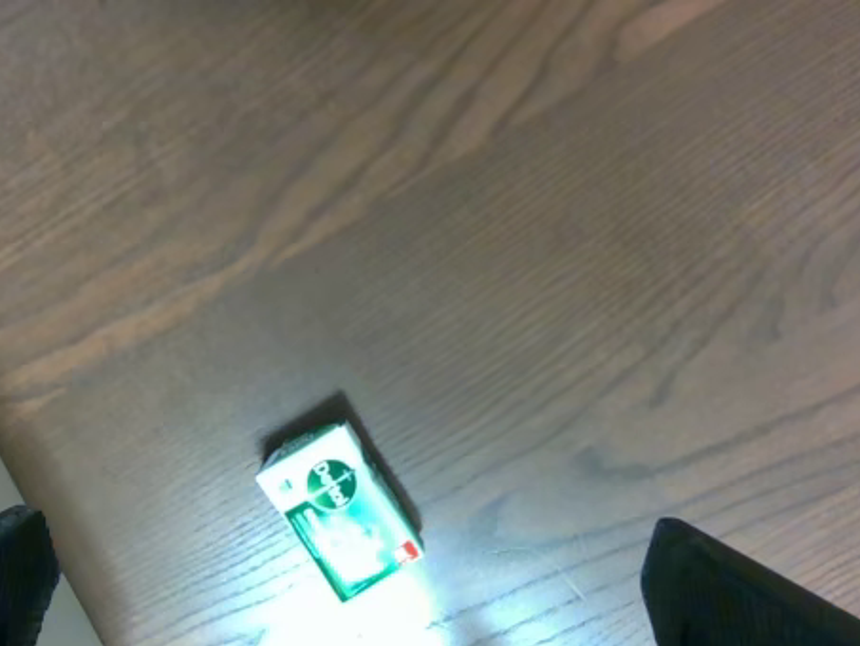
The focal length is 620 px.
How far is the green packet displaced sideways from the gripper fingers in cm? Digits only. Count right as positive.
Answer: -1.1
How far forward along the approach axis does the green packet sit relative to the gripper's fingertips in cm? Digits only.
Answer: 19.4
